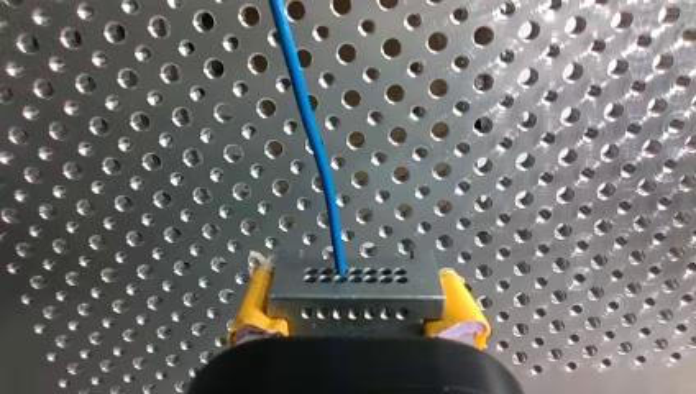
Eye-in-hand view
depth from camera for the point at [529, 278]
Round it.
27 cm
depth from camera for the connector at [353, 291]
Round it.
12 cm
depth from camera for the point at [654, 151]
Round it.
24 cm
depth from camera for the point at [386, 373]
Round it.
8 cm
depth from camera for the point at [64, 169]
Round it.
24 cm
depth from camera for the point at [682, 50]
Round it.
22 cm
